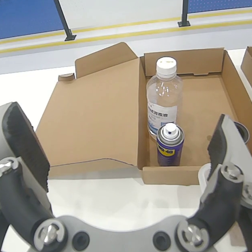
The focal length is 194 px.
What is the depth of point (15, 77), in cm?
66.1
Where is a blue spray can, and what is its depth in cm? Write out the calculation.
Location: (170, 144)
Edge pixels: (157, 144), (183, 144)
Span in the image = 183 - 157 = 26 px
Real span ≈ 4.1 cm
Depth = focal length × real span / span in the image = 194 × 4.1 / 26 = 30.6 cm
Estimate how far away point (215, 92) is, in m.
0.472
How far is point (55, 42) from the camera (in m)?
2.486
